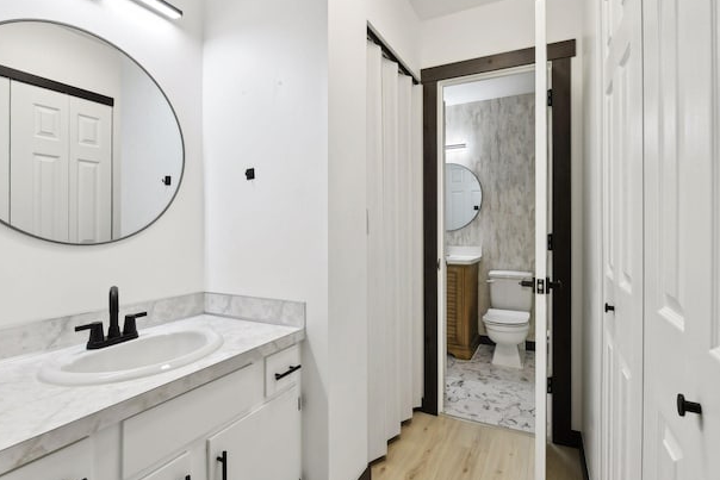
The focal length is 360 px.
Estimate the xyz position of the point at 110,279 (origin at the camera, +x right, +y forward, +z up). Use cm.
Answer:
(-99, 144, -16)

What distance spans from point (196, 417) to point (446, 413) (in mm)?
1870

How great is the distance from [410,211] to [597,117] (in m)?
1.17

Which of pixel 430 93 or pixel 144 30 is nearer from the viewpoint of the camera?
pixel 144 30

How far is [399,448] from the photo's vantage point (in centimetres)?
210

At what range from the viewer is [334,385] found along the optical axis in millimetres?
1509

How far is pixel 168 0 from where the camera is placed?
64.2 inches

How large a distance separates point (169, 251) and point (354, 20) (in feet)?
4.47

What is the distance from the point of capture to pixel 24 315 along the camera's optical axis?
3.95ft

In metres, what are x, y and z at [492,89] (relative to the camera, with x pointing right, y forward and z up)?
(1.29, 3.44, 1.46)

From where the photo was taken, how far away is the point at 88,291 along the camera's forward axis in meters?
1.37

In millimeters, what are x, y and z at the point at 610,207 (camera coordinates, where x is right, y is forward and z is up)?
(888, 1247, 114)

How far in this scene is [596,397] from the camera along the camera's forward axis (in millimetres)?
1515

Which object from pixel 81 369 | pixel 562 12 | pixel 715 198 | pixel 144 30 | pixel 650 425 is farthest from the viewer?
pixel 562 12

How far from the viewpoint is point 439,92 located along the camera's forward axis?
247 centimetres

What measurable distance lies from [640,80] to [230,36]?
1658 millimetres

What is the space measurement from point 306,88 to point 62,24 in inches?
34.6

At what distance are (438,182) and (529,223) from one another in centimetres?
159

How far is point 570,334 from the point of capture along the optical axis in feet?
6.95

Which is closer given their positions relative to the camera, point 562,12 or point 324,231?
point 324,231

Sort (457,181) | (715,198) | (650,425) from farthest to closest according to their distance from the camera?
(457,181) > (650,425) > (715,198)

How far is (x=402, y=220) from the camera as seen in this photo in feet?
7.40

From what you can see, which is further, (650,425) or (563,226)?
(563,226)
